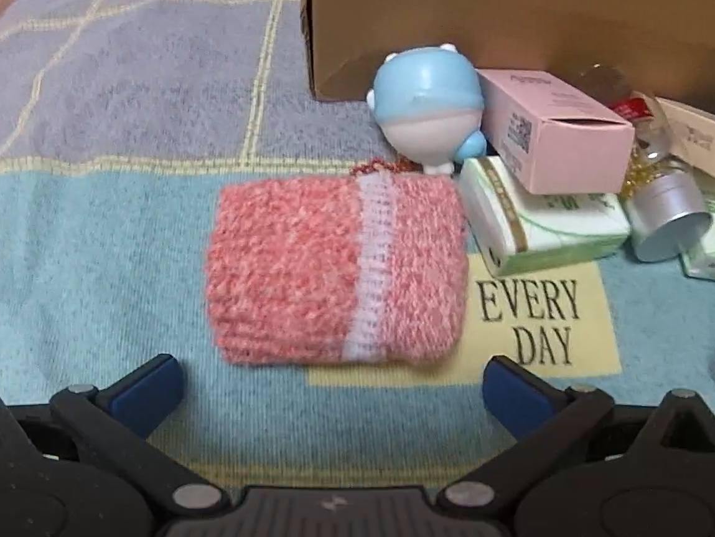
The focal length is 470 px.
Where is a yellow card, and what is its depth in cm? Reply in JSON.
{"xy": [547, 318], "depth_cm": 16.0}
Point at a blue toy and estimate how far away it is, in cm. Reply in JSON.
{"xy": [426, 99], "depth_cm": 16.4}
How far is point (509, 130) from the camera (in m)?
0.16
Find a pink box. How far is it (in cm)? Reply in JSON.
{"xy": [554, 135], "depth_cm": 13.4}
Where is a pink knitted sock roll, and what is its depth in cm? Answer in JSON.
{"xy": [319, 267], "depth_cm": 13.2}
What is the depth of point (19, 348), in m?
0.15
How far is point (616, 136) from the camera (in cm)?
13.2
